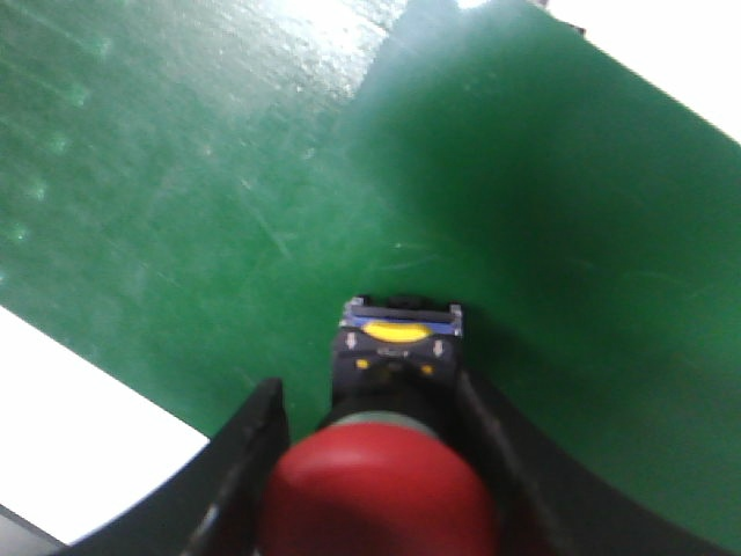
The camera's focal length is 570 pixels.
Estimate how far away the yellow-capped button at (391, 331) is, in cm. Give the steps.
True size: about 1.3 cm
Edge pixels: (363, 330), (430, 334)
Size in pixels = sqrt((430 - 363)^2 + (334 - 330)^2) = 67 px
Depth = focal length * true size / size in pixels = 570 * 1.3 / 67 = 11.1 cm
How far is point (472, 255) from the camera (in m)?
0.148
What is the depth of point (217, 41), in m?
0.142
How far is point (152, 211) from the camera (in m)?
0.156
